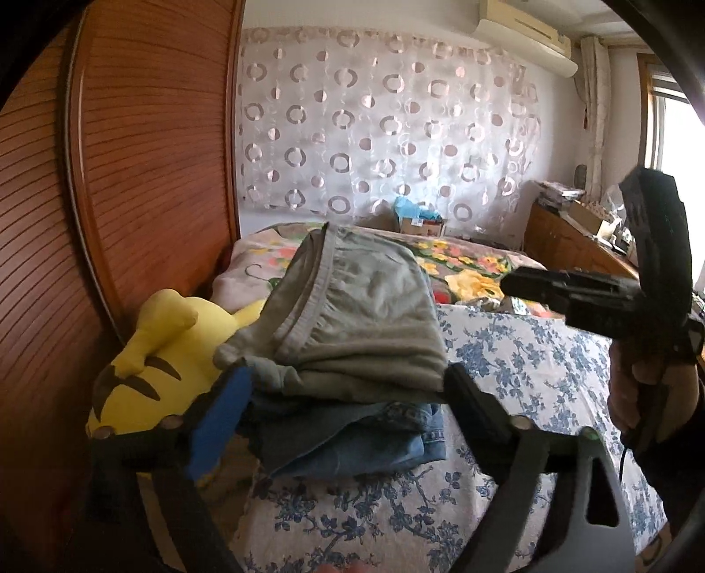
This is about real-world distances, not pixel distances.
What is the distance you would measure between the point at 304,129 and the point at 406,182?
79.7 cm

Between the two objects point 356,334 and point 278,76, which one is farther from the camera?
point 278,76

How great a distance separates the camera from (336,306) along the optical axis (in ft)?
0.71

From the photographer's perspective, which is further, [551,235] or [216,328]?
[551,235]

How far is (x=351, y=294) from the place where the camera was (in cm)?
22.9

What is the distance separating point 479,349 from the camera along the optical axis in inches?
13.15

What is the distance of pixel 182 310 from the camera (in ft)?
1.28

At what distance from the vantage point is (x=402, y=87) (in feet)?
4.50

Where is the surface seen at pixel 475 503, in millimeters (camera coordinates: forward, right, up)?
(169, 115, -180)

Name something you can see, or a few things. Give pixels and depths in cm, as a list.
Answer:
- slatted brown wooden wardrobe door (154, 154): 47.3 cm

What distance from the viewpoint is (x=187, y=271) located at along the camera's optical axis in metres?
0.73

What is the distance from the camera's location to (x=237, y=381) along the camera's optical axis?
0.10 meters

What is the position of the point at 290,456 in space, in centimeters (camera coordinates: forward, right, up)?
(14.2, -3.2, -9.4)

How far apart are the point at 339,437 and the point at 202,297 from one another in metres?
0.84

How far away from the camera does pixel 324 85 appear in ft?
4.61

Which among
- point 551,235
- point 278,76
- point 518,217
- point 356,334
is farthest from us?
point 518,217

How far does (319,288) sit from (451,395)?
15.1cm

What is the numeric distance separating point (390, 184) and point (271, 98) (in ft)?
3.46
